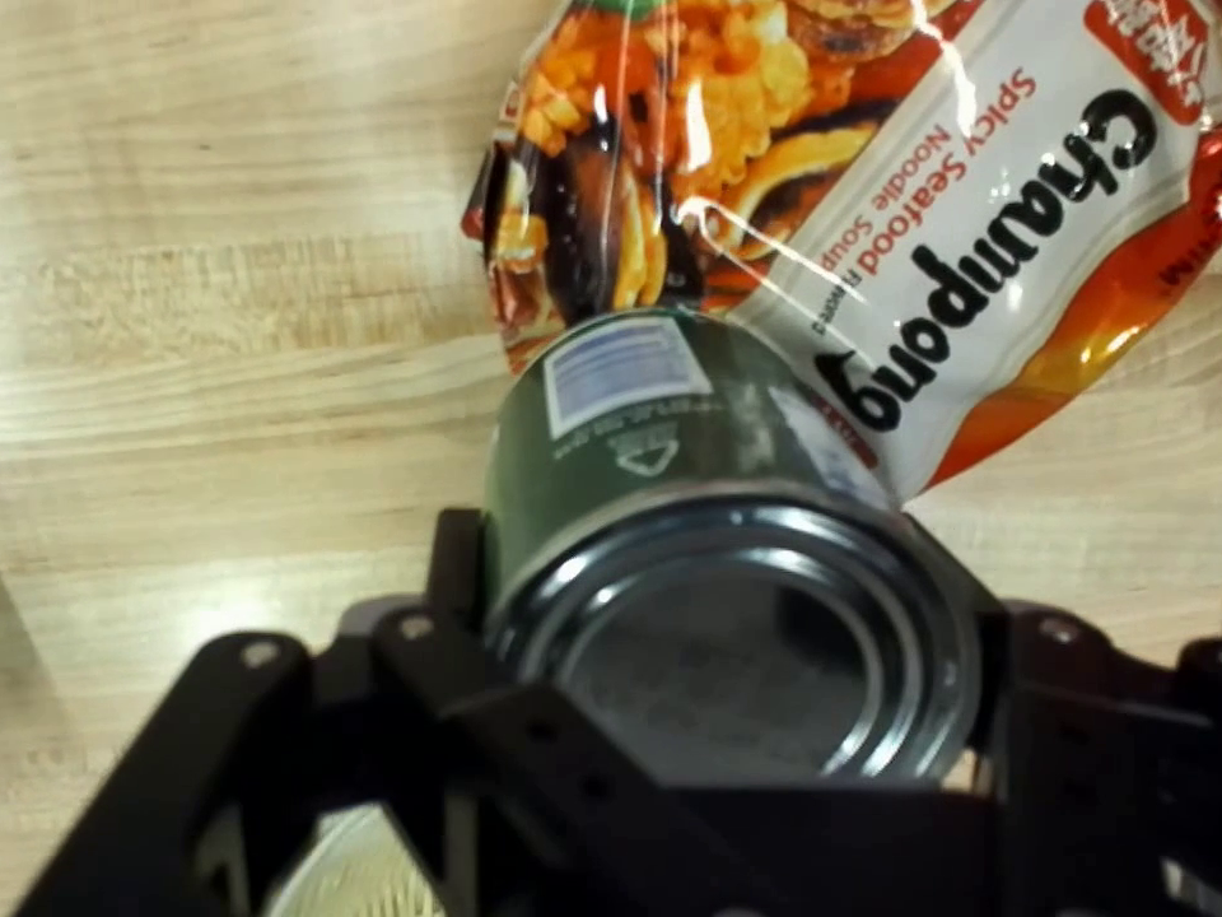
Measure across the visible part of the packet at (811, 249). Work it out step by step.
Actual span: about 13.4 cm
Endpoints: (484, 249), (1216, 249)
Span in pixels = 1216 - 484 = 732 px
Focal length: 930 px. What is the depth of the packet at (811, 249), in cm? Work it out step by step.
Distance = focal length * actual span / span in pixels = 930 * 13.4 / 732 = 17.0 cm
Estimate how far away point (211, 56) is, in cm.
19.7
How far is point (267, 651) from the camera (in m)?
0.111
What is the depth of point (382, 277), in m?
0.213
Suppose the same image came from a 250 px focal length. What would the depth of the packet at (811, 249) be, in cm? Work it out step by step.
Distance = focal length * actual span / span in pixels = 250 * 13.4 / 732 = 4.6 cm
